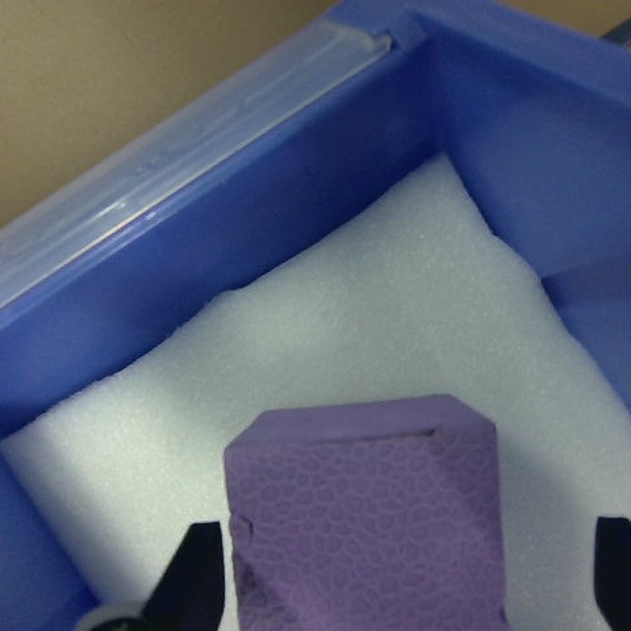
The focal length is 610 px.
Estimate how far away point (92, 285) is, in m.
0.163
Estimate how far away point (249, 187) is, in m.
0.165
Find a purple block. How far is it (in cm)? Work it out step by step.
Position in the image: (367, 514)
Edges: (230, 531), (500, 511)
Span in pixels = √((500 - 230)² + (531 - 511)²) = 271 px
True span ≈ 6.3 cm
Distance from the camera = focal length · true span / span in pixels = 610 · 6.3 / 271 = 14.2 cm
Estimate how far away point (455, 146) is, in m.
0.184
